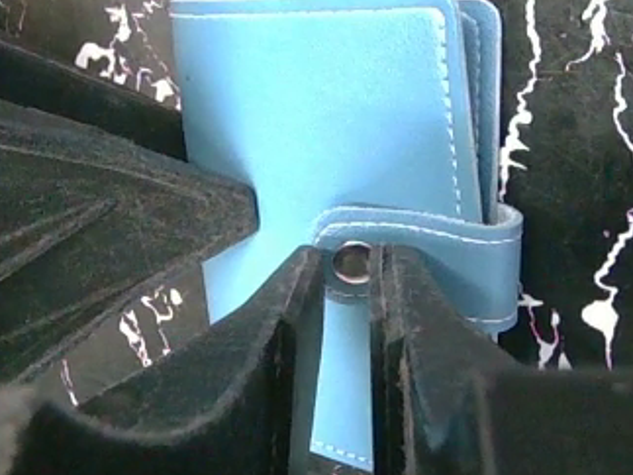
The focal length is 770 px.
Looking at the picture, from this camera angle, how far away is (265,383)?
0.085 metres

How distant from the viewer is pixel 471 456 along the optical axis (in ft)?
0.141

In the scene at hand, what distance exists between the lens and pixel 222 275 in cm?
18.9

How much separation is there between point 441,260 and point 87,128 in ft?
0.230

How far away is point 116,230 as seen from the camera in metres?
0.155

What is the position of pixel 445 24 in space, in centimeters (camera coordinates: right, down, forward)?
(2.2, -3.6, 12.7)

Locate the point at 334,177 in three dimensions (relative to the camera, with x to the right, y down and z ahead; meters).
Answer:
(0.004, -0.012, 0.155)

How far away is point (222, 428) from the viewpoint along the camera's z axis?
0.058 m

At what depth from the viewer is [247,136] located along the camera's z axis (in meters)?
0.166

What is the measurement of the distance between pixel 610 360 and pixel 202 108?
101 mm

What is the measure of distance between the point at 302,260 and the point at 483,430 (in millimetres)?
94

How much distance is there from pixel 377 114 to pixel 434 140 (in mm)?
12

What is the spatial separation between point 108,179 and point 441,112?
6.3 centimetres

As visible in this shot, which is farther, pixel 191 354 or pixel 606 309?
pixel 606 309

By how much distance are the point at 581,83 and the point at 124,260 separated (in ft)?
0.313

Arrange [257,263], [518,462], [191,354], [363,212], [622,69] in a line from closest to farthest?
[518,462] < [191,354] < [622,69] < [363,212] < [257,263]

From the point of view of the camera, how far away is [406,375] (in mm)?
87

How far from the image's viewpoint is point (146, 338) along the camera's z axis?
0.243 m

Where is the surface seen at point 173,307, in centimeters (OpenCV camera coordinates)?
(-4.1, 2.0, 23.0)

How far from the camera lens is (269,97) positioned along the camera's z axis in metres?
0.157

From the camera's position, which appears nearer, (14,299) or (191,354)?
(191,354)

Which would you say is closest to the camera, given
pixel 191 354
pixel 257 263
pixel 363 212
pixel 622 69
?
pixel 191 354

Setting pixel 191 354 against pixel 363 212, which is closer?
pixel 191 354
